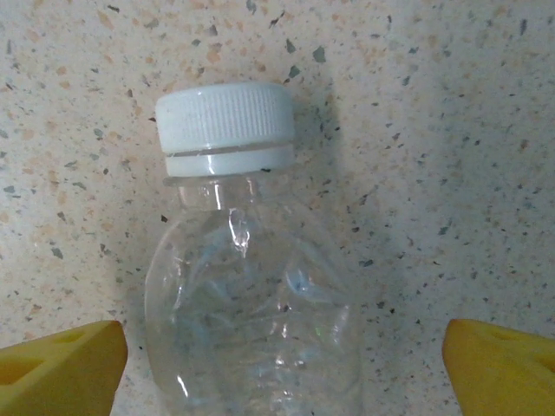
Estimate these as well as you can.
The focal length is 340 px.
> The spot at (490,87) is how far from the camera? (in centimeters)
Estimated at 11.2 centimeters.
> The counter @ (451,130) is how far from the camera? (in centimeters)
Estimated at 11.4 centimeters.
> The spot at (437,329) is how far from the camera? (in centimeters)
Estimated at 14.2 centimeters.
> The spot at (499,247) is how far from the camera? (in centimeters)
Estimated at 13.5 centimeters.
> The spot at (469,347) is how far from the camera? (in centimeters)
Estimated at 8.2 centimeters.
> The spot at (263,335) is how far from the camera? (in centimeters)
Estimated at 11.8 centimeters.
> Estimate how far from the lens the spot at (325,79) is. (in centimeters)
Depth: 10.0 centimeters.
